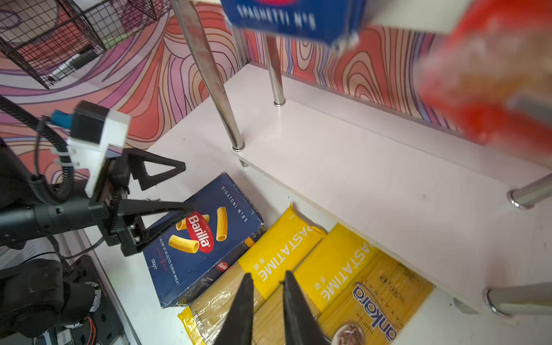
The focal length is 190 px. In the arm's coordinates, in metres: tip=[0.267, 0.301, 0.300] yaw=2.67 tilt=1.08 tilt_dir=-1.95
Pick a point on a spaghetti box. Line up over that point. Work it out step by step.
Spaghetti box: pixel (200, 247)
Where the gripper would land: (288, 303)
Offset right in the image ≈ -0.147 m
Offset up in the image ≈ 0.080 m
Image right, in the arm's axes = (cos(yaw), sin(yaw)) = (cos(2.67), sin(2.67)) = (-0.891, 0.454)
Image up, in the arm's axes = (-sin(yaw), cos(yaw)) = (-0.454, -0.891)
Move = offset right · image right + offset up · image up = -0.147 · (-0.891, 0.454) + 0.080 · (-0.454, -0.891) = (0.095, -0.138) m
Target = tip + move = (0.267, 0.301) + (0.095, -0.138) = (0.362, 0.163) m
Length of the move = √(0.095² + (-0.138)²) = 0.168 m
Already lined up (within 0.02 m)? 0.168 ≥ 0.02, so no
